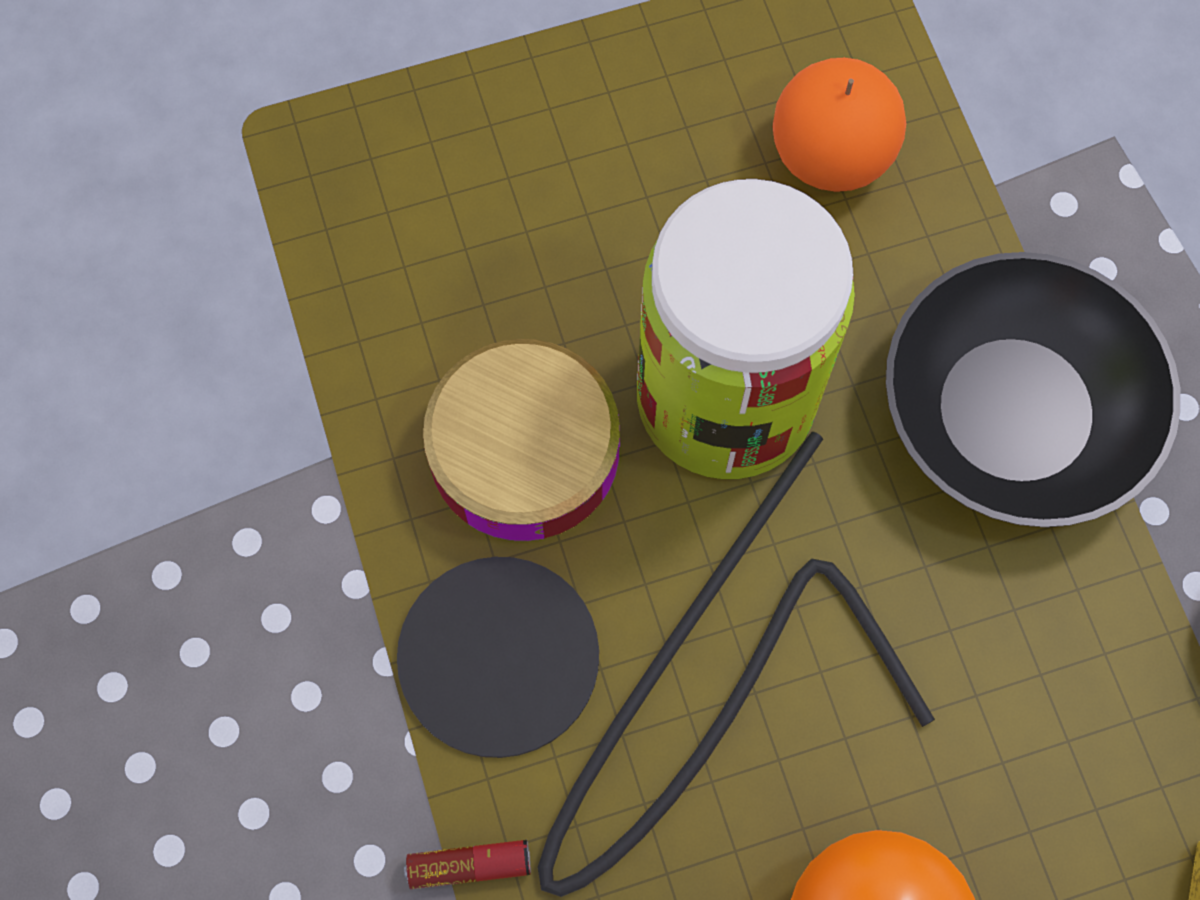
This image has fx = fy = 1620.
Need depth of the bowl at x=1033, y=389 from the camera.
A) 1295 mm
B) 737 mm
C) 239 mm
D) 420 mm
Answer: B
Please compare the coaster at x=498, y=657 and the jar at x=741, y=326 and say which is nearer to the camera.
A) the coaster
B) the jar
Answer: B
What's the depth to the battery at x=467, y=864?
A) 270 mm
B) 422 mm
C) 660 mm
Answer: C
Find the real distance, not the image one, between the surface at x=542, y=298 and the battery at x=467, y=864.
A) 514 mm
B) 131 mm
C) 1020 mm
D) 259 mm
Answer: D
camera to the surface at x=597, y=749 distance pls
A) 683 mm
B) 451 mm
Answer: A
